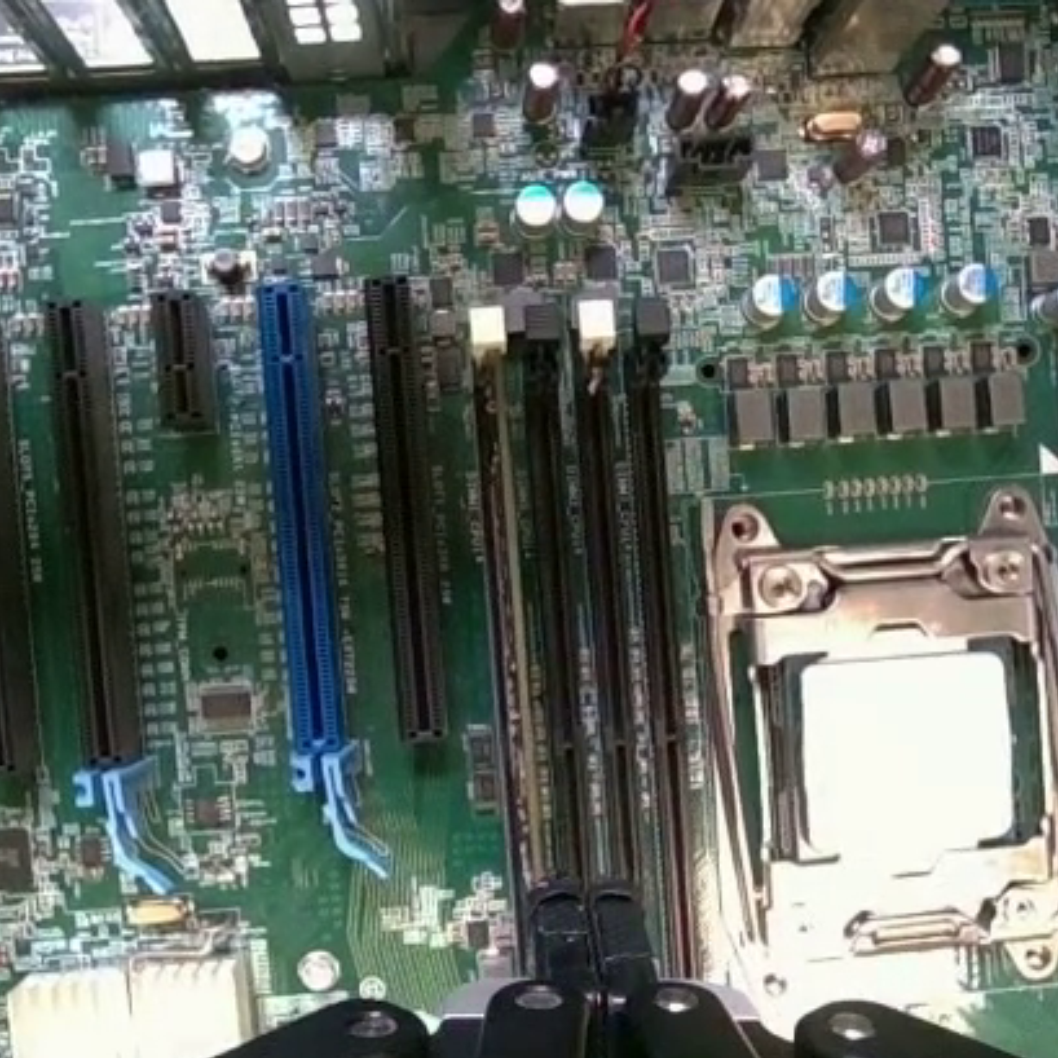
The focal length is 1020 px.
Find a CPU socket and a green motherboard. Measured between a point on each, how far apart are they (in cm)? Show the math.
CPU socket: pixel (893, 730), depth ~ 20.3 cm
Green motherboard: pixel (1, 880), depth ~ 20.2 cm
Gap across the image ~ 18.1 cm
Depth gap = 20.3 - 20.2 = 0.1 cm
Total distance = sqrt(gap across the image**2 + depth gap**2) = sqrt(18.1**2 + 0.1**2) = 18.1 cm
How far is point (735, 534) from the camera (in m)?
0.208
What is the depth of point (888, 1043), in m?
0.101
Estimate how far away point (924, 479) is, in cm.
20.8
